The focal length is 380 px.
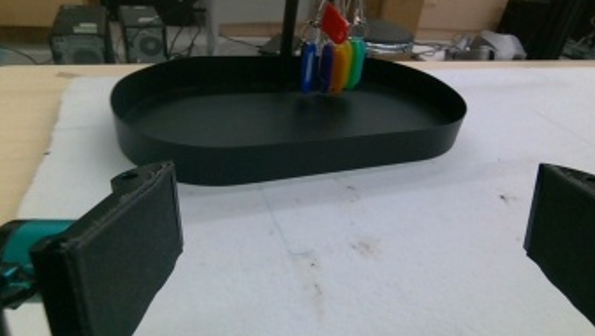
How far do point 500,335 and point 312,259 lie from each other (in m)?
0.099

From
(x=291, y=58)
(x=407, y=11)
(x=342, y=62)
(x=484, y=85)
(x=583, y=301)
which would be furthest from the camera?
(x=407, y=11)

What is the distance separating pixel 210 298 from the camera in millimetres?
185

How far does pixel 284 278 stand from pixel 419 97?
278mm

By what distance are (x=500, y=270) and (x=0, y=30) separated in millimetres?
2619

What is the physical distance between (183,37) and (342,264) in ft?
8.359

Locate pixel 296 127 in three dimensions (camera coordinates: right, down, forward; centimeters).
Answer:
(0.0, -3.5, 32.7)

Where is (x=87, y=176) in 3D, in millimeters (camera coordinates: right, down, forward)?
(-134, 5, 250)

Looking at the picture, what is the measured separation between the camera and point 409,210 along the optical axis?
252mm

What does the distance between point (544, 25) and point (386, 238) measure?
1.471 meters

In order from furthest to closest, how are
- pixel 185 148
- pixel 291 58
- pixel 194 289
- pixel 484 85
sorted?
pixel 484 85
pixel 291 58
pixel 185 148
pixel 194 289

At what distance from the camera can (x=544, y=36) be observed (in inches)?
51.32

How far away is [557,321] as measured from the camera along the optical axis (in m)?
0.191

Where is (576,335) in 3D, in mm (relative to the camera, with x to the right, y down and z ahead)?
(139, 83, 185)

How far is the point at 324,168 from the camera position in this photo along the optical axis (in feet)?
0.897

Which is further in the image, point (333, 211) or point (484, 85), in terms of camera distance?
point (484, 85)

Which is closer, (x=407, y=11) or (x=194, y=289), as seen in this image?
(x=194, y=289)

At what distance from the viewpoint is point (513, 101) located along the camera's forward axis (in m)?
0.435

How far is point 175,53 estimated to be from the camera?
2100 mm

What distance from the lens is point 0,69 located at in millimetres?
398

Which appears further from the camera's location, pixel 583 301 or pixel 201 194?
pixel 201 194

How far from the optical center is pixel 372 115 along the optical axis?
14.23 inches

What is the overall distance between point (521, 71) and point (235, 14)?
157.3 centimetres
